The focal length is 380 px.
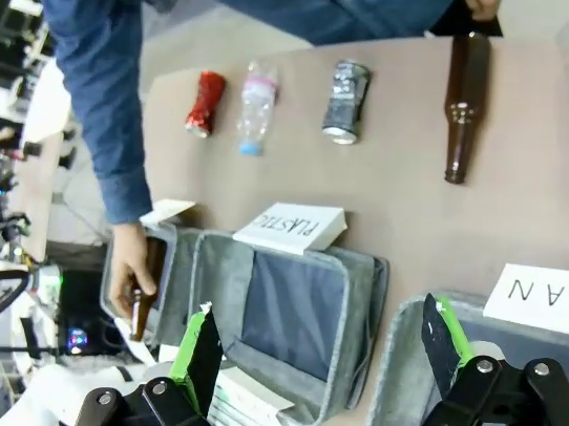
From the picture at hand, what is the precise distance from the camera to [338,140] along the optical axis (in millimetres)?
547

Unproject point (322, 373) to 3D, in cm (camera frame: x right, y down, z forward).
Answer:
(5.1, 21.5, 48.2)

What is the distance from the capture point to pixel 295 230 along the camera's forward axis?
454mm

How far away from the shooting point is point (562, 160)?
1.080ft

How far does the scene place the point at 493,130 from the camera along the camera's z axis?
1.289ft

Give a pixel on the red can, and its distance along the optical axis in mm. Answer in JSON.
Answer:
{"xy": [207, 103], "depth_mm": 690}

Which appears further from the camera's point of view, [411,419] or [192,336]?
[411,419]

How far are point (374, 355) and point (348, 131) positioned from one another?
0.957 ft

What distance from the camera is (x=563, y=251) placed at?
0.32 metres

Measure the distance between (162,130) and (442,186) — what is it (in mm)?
712

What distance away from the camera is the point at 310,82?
60.9cm

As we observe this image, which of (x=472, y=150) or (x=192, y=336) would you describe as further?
(x=472, y=150)

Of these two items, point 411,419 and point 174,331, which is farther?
point 174,331

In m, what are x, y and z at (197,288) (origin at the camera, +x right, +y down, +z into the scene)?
(-0.131, 0.112, 0.558)

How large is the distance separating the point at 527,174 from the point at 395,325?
21.9 cm

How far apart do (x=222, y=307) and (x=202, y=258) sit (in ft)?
0.28

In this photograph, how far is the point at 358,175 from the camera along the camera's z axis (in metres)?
0.52

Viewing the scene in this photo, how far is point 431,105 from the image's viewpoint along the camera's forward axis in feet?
1.49
